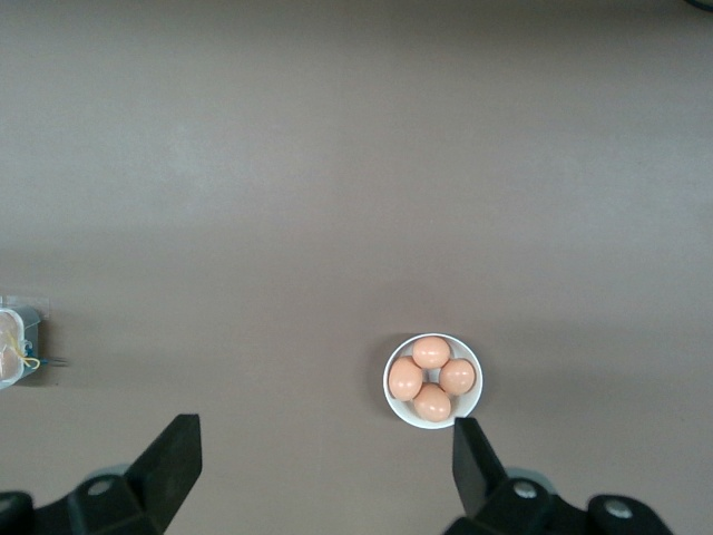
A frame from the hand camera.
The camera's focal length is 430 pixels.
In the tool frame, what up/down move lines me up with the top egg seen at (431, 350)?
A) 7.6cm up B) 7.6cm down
B) 7.6cm down
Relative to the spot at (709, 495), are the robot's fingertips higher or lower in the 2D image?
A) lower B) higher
B) higher
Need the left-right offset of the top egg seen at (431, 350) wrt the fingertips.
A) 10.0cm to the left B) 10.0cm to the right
B) 10.0cm to the right
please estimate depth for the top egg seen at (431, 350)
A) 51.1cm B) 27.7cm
A) 51.1cm
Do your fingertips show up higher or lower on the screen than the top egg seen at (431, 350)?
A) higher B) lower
B) lower
